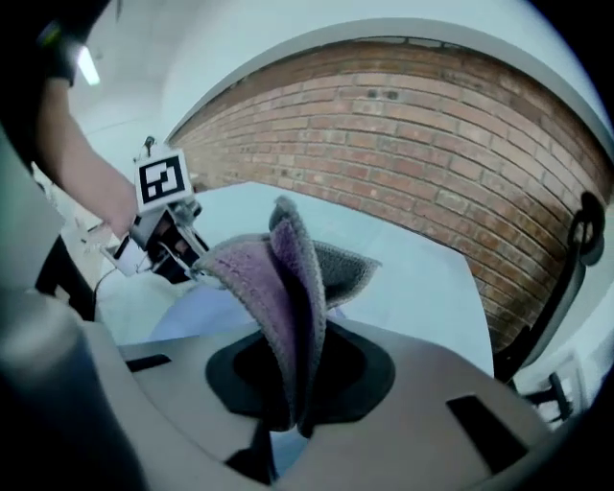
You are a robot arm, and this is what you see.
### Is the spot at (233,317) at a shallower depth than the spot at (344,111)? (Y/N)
Y.

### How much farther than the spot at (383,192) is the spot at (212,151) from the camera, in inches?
23.5

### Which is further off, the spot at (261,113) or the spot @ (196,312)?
spot at (261,113)

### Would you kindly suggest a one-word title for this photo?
Teamwork

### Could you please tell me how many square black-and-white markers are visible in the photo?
Just one

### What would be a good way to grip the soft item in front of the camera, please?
Pinch a raised fold gently

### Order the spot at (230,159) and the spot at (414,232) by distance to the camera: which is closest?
spot at (414,232)

